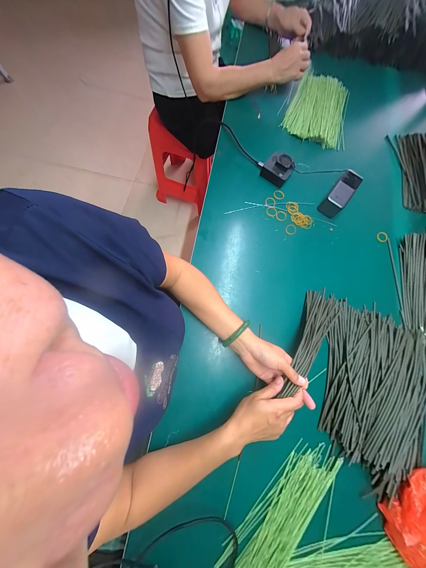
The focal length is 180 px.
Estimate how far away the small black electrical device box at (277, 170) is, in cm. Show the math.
Edge pixels: (287, 154), (269, 181)
Real span ≈ 9.7 cm
Span in pixels = sqrt((287 - 269)^2 + (181 - 154)^2) = 32 px
Distance from the camera = focal length * real span / span in pixels = 180 * 9.7 / 32 = 54.6 cm
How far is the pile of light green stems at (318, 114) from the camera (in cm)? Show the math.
Edge pixels: (330, 76), (304, 140)
Real span ≈ 23.4 cm
Span in pixels = sqrt((330 - 304)^2 + (140 - 76)^2) = 69 px
Distance from the camera = focal length * real span / span in pixels = 180 * 23.4 / 69 = 61.0 cm
